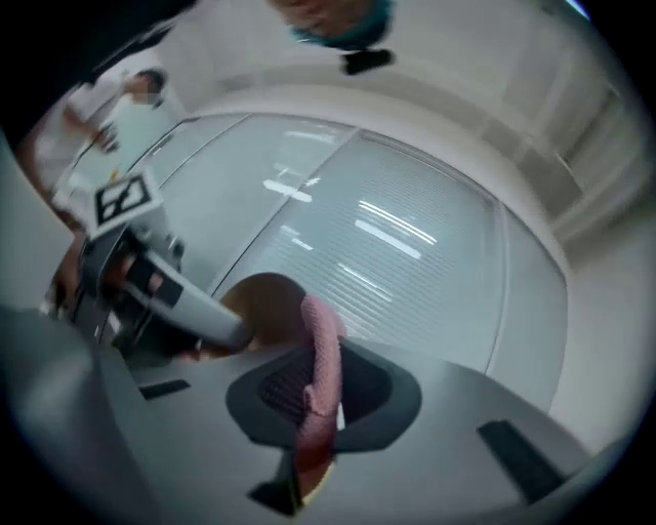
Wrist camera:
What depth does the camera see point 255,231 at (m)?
0.590 m
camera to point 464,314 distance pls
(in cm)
47.0 cm
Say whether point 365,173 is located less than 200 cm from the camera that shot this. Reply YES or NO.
YES
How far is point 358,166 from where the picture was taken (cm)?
74.0 cm
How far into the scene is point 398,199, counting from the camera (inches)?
26.1 in
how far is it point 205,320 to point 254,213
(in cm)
63.3 cm
